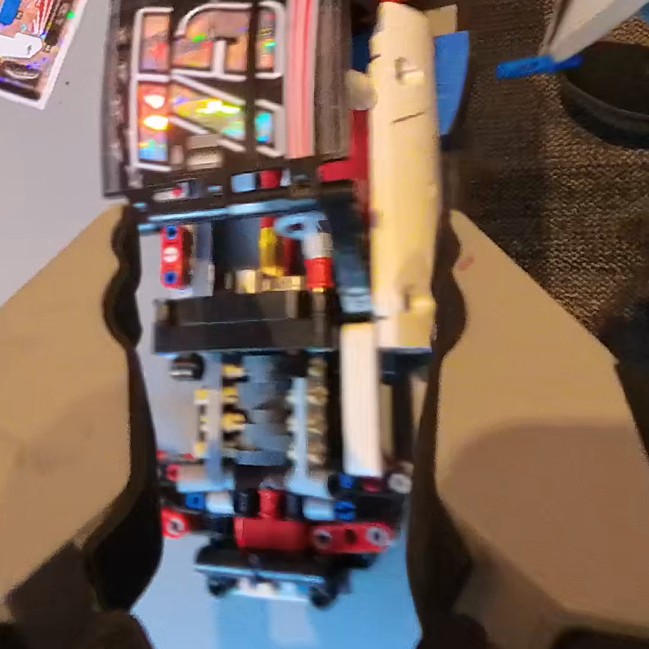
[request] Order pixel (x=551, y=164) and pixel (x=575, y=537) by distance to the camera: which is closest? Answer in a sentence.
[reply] Pixel (x=575, y=537) is closer.
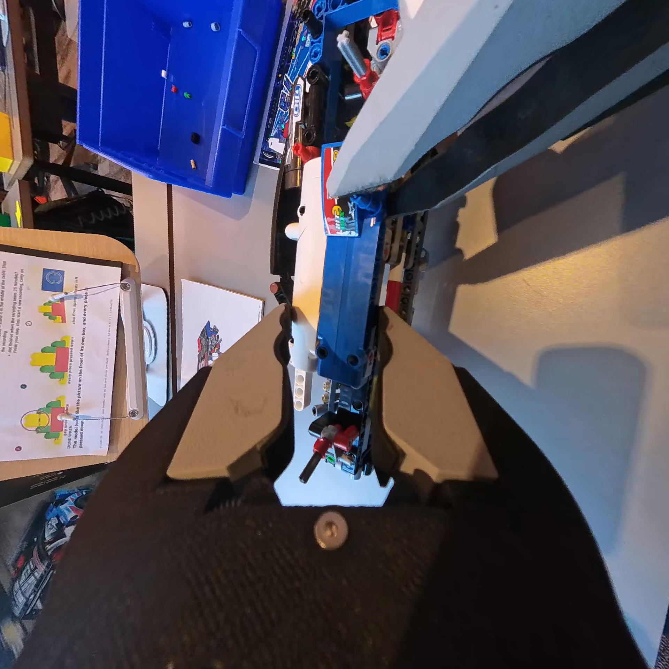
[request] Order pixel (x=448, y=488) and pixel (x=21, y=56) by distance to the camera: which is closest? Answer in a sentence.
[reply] Pixel (x=448, y=488) is closer.
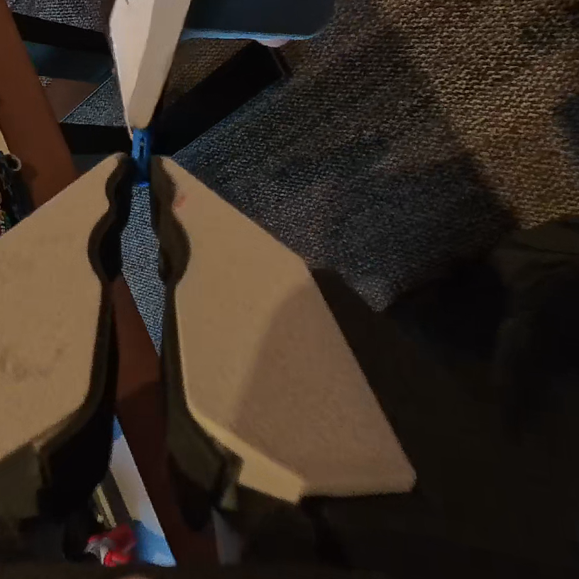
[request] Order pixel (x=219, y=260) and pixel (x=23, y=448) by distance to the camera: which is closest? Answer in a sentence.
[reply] Pixel (x=23, y=448) is closer.
